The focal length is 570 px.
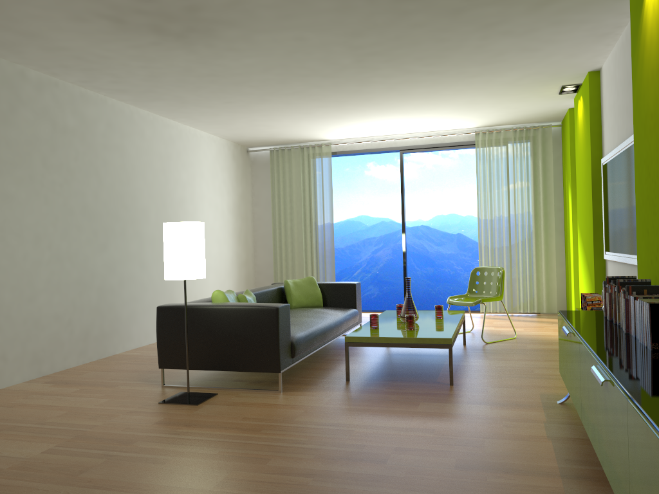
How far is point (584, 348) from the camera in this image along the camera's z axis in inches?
100

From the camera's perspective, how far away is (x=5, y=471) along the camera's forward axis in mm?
2787

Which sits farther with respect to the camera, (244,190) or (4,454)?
(244,190)

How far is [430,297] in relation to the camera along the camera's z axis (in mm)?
14525

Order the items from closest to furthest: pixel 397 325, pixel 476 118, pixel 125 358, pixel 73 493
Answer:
pixel 73 493 → pixel 397 325 → pixel 125 358 → pixel 476 118

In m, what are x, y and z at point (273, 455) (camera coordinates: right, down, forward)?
(-0.28, 1.05, 2.88)

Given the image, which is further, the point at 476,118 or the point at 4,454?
the point at 476,118

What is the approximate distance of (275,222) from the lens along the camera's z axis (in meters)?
8.97

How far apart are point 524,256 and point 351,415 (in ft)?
16.9

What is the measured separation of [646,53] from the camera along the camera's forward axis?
337 cm

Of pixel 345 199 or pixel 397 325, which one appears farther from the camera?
pixel 345 199

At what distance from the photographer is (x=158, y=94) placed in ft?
19.0

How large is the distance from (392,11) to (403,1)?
0.55ft

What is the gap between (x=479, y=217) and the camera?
26.5 ft

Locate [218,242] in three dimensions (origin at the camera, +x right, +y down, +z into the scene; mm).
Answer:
(-1563, -68, 8037)

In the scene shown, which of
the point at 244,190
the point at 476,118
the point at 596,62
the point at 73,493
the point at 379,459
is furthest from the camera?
the point at 244,190

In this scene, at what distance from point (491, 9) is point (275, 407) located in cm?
306

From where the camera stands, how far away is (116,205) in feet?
19.4

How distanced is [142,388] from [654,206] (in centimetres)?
372

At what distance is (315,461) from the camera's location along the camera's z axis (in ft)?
9.15

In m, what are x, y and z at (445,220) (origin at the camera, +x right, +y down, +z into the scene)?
(2.92, -0.66, 14.42)

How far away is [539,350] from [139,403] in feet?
11.7

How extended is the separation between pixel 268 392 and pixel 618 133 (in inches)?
138
